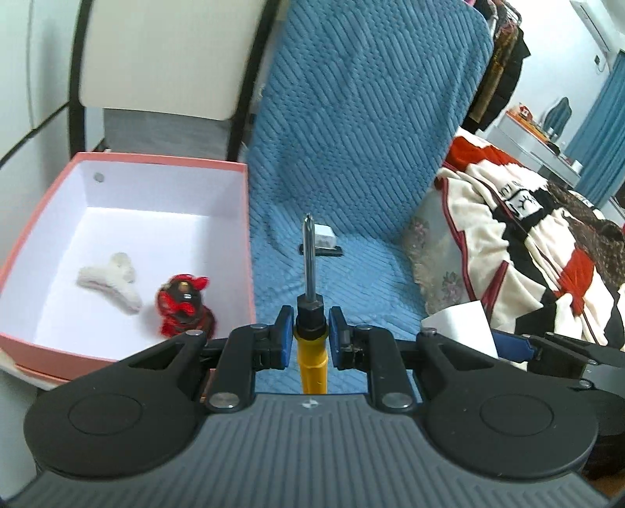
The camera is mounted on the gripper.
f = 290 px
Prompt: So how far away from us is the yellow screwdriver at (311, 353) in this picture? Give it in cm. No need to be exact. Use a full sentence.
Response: From the lens, the yellow screwdriver at (311, 353) is about 13 centimeters away.

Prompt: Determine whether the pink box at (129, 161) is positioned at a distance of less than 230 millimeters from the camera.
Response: No.

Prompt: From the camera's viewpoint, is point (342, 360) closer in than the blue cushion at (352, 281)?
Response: Yes.

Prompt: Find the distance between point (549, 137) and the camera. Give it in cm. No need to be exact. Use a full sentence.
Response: Looking through the camera, point (549, 137) is about 192 centimeters away.

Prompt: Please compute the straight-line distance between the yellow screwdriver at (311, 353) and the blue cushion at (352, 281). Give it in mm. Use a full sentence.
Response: The distance from the yellow screwdriver at (311, 353) to the blue cushion at (352, 281) is 394 millimeters.

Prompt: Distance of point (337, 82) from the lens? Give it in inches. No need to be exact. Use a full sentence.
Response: Point (337, 82) appears at a camera distance of 16 inches.

